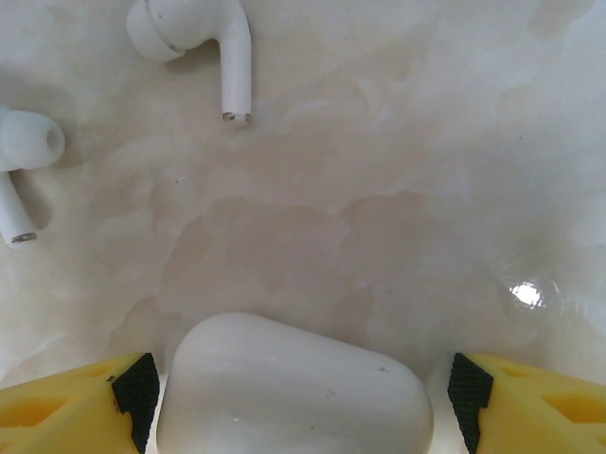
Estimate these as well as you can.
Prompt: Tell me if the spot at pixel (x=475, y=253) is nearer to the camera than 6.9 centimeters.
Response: no

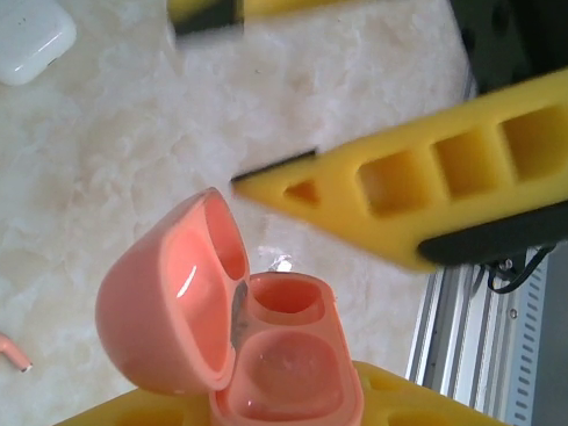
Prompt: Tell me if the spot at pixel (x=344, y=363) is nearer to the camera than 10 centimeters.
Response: yes

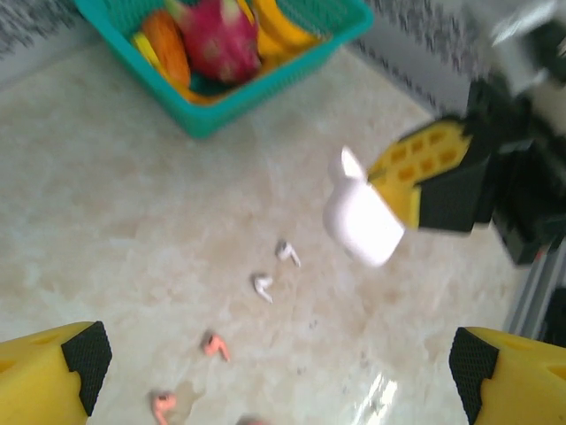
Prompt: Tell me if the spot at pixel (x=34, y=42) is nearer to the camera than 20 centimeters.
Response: no

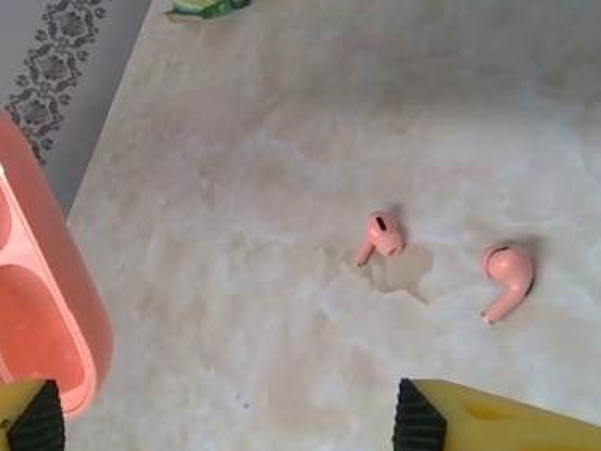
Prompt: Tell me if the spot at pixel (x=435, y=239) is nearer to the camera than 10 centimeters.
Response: no

